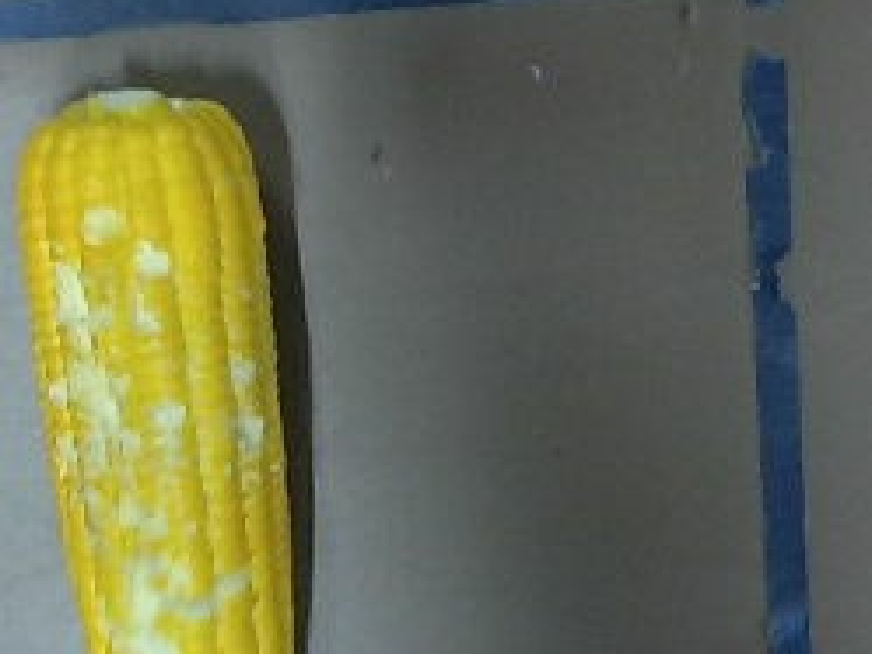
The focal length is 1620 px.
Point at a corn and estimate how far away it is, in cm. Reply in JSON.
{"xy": [138, 190], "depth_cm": 30.8}
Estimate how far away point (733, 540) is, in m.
0.357
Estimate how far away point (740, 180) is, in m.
0.342
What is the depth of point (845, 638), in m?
0.362
